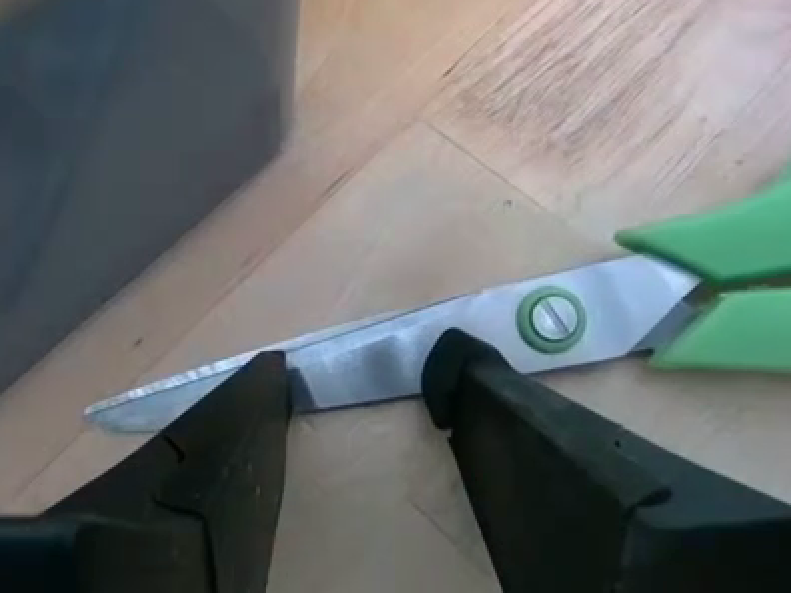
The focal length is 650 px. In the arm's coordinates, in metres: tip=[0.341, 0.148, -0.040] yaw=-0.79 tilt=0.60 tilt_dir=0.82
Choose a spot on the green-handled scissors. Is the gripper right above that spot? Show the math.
Green-handled scissors: at (698, 284)
Where the gripper would land: (365, 372)
Offset right in the picture ~ 0.052 m
Offset up in the picture ~ 0.012 m
Picture right, in the arm's axes = (cos(yaw), sin(yaw)) = (cos(-0.79), sin(-0.79)) = (0.704, -0.710)
Picture up, in the arm's axes = (-sin(yaw), cos(yaw)) = (0.710, 0.704)
Move = offset right * picture right + offset up * picture up = 0.052 * (0.704, -0.710) + 0.012 * (0.710, 0.704) = (0.045, -0.028) m
New position = tip + move = (0.341, 0.148) + (0.045, -0.028) = (0.386, 0.120) m
Distance to move = sqrt(0.045**2 + (-0.028)**2) = 0.053 m
Lined up (within 0.02 m)? 0.053 >= 0.02, so no
